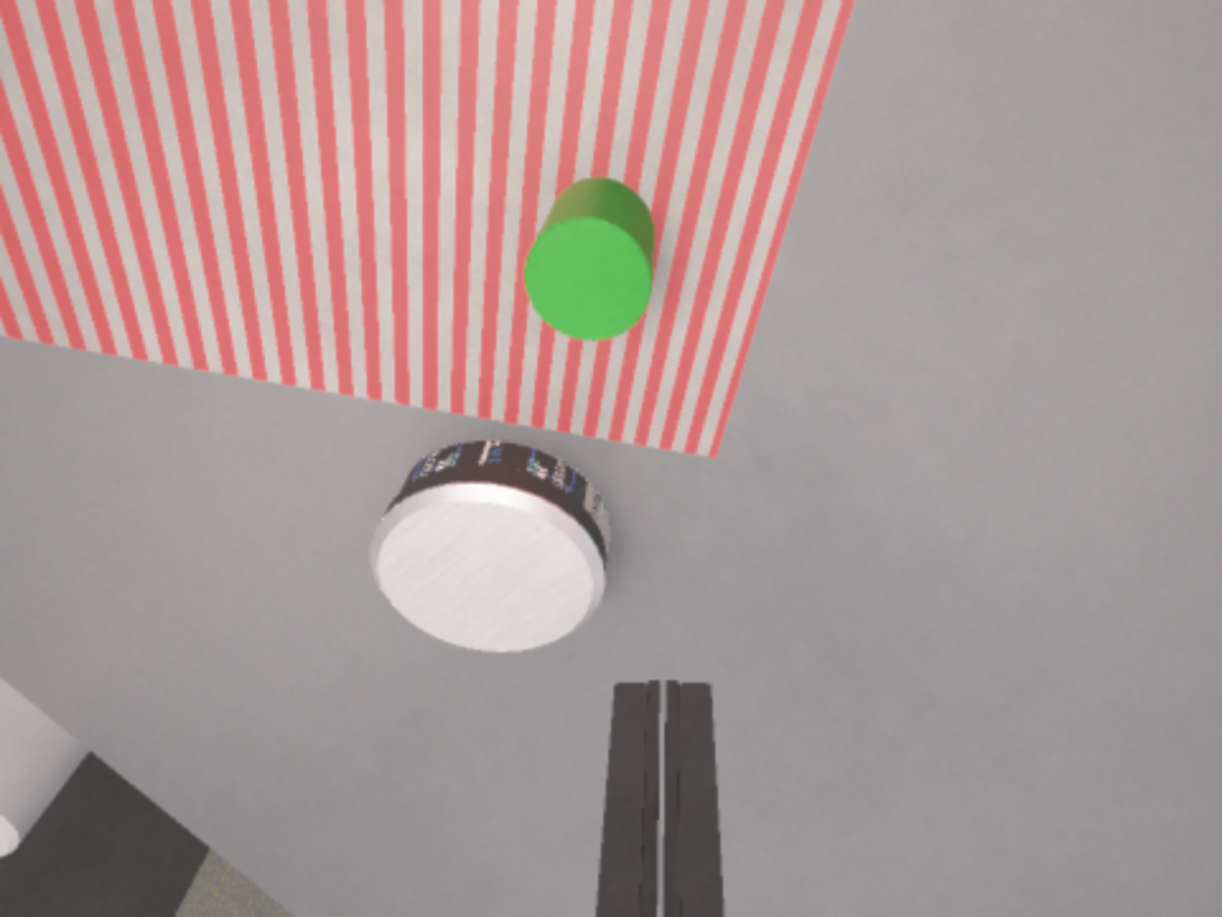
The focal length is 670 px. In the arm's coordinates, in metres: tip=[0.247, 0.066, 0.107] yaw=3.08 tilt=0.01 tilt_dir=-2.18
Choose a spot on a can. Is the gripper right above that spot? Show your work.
Can: pixel (492, 546)
Where the gripper would land: (664, 344)
Gap right in the picture ≈ -0.060 m
Gap up in the picture ≈ -0.062 m
Picture right, in the arm's axes = (cos(yaw), sin(yaw)) = (cos(3.08), sin(3.08)) = (-0.998, 0.062)
Picture up, in the arm's axes = (-sin(yaw), cos(yaw)) = (-0.062, -0.998)
Move = gap right × picture right + gap up × picture up = -0.060 × (-0.998, 0.062) + (-0.062) × (-0.062, -0.998) = (0.064, 0.058) m
New position = tip + move = (0.247, 0.066) + (0.064, 0.058) = (0.311, 0.124) m
Length of the move = √(0.064² + 0.058²) = 0.086 m
Lined up (within 0.02 m)? 0.086 ≥ 0.02, so no
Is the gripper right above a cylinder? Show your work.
Cylinder: pixel (591, 261)
Where the gripper would land: (664, 344)
Gap right in the picture ≈ -0.019 m
Gap up in the picture ≈ 0.043 m
Picture right, in the arm's axes = (cos(yaw), sin(yaw)) = (cos(3.08), sin(3.08)) = (-0.998, 0.062)
Picture up, in the arm's axes = (-sin(yaw), cos(yaw)) = (-0.062, -0.998)
Move = gap right × picture right + gap up × picture up = -0.019 × (-0.998, 0.062) + 0.043 × (-0.062, -0.998) = (0.016, -0.044) m
New position = tip + move = (0.247, 0.066) + (0.016, -0.044) = (0.263, 0.022) m
Length of the move = √(0.016² + (-0.044)²) = 0.047 m
Lined up (within 0.02 m)? 0.047 ≥ 0.02, so no
